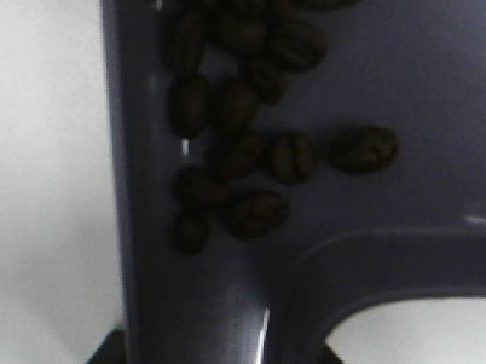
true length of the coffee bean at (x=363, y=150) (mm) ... 13
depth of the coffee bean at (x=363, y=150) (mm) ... 120
